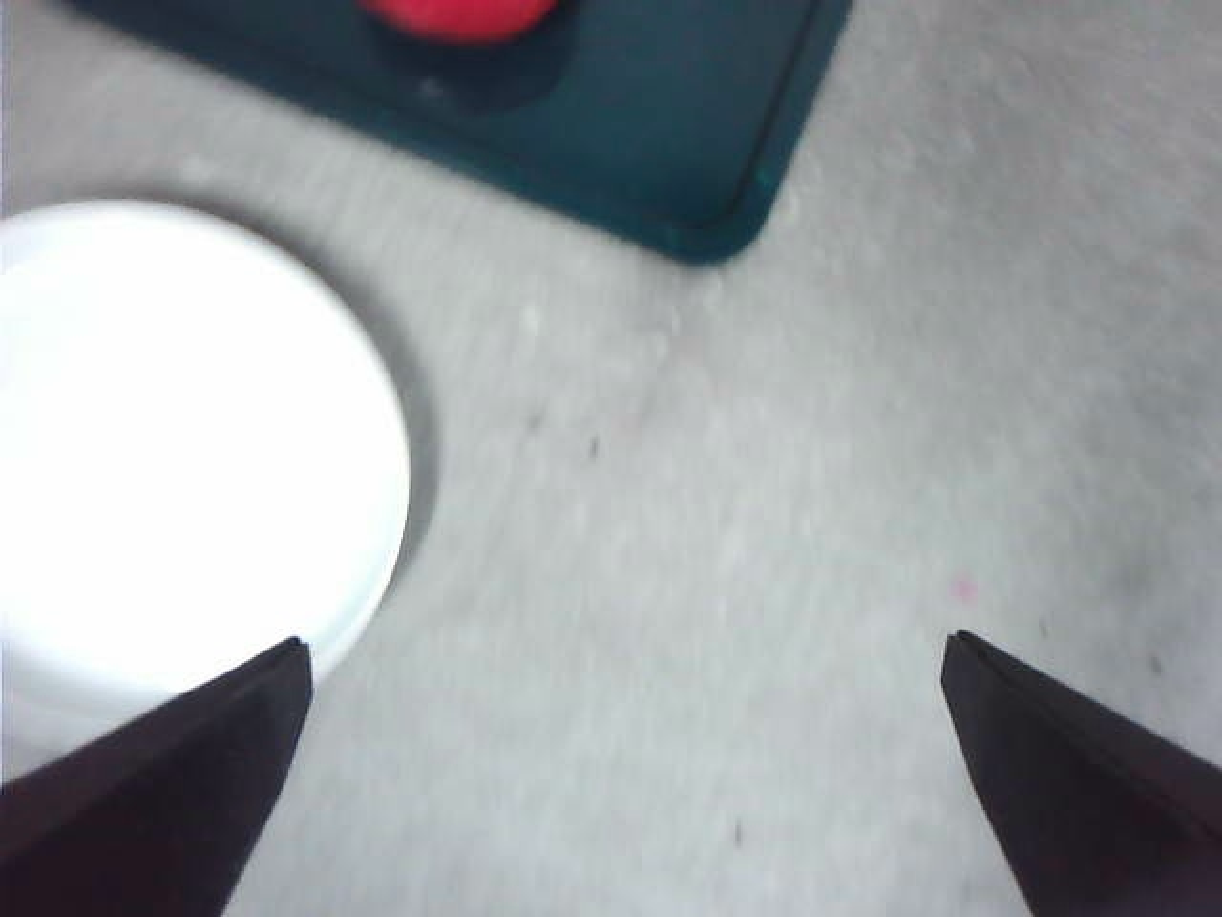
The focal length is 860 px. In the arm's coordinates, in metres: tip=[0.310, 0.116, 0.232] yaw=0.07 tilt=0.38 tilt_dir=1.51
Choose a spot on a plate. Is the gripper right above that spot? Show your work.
Plate: at (174, 440)
Where the gripper would land: (595, 534)
Error right in the picture ≈ -0.150 m
Error up in the picture ≈ 0.033 m
Picture right, in the arm's axes = (cos(yaw), sin(yaw)) = (cos(0.07), sin(0.07)) = (0.998, 0.070)
Picture up, in the arm's axes = (-sin(yaw), cos(yaw)) = (-0.070, 0.998)
Move = error right · picture right + error up · picture up = -0.150 · (0.998, 0.070) + 0.033 · (-0.070, 0.998) = (-0.152, 0.022) m
New position = tip + move = (0.310, 0.116) + (-0.152, 0.022) = (0.158, 0.138) m
Distance to move = √((-0.152)² + 0.022²) = 0.154 m
Lined up (within 0.02 m)? 0.154 ≥ 0.02, so no
